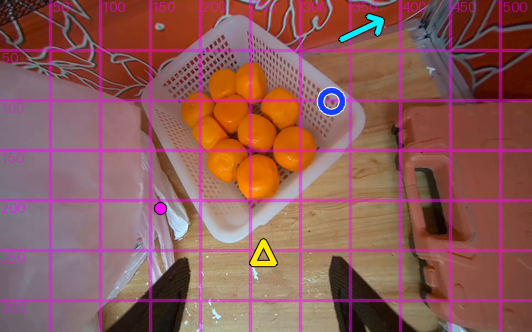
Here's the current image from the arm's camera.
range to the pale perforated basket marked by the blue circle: 286 millimeters
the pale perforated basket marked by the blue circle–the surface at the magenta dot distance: 375 millimeters
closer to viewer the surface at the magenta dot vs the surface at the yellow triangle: The surface at the yellow triangle
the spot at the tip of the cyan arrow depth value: 435 millimeters
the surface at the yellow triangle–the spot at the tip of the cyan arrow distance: 546 millimeters
